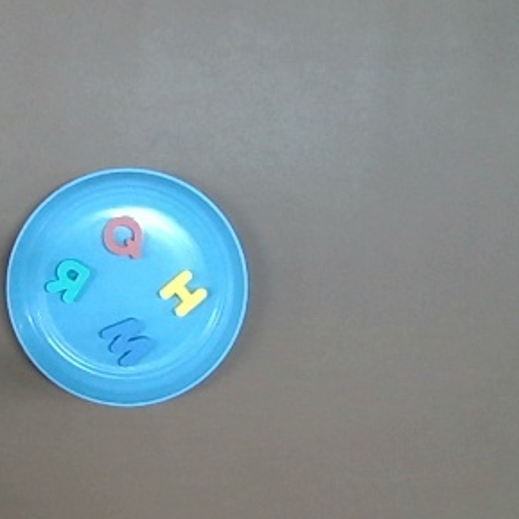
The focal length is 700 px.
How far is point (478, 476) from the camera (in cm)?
63.6
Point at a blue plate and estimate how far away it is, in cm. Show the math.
Pixel: (126, 288)
Endpoints: (8, 287), (246, 287)
Apparent size = 246 - 8 = 238 px
Physical size: about 19.6 cm
Depth = focal length * physical size / apparent size = 700 * 19.6 / 238 = 57.6 cm
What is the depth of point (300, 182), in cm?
58.6
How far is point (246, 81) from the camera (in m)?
0.571
